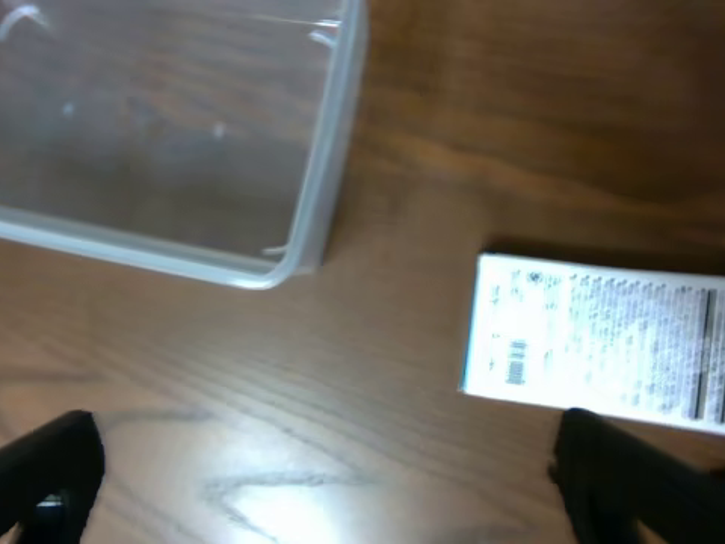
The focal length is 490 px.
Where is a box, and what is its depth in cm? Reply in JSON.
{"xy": [626, 346], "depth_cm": 24.6}
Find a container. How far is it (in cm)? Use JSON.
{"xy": [112, 136], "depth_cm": 34.3}
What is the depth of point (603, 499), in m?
0.081
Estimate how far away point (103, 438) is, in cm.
33.1
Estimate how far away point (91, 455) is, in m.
0.094
